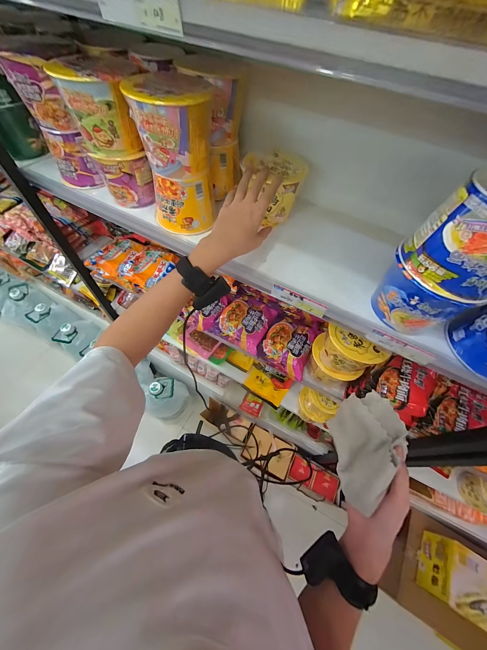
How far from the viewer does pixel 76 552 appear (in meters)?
0.16

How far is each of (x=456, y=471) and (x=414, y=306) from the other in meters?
0.82

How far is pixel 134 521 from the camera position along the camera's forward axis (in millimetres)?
202

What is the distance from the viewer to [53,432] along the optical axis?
0.721 feet

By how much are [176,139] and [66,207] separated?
2.089 ft

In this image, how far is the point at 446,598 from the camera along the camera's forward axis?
85.8 centimetres

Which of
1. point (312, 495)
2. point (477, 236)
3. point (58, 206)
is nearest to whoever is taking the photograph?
point (477, 236)

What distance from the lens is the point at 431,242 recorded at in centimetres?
29.3

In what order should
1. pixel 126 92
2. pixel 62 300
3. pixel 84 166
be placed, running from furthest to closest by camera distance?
1. pixel 62 300
2. pixel 84 166
3. pixel 126 92

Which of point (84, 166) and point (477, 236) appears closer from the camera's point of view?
point (477, 236)

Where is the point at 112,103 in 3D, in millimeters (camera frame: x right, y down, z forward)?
(-209, -353, 374)

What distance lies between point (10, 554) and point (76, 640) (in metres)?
0.06

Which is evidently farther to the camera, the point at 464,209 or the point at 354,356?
the point at 354,356

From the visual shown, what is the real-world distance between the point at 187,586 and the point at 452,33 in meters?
0.44

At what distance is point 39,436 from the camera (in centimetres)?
21.2

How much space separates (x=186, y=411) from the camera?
4.823ft

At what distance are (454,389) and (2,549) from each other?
2.440ft

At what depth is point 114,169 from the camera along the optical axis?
452 mm

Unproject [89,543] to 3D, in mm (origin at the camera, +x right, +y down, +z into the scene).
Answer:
(-110, 157, 168)

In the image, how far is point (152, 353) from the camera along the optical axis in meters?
1.31

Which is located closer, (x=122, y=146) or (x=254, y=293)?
(x=122, y=146)

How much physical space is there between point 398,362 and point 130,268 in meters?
0.74

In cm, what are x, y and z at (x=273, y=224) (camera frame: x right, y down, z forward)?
(6.5, -21.9, 50.9)
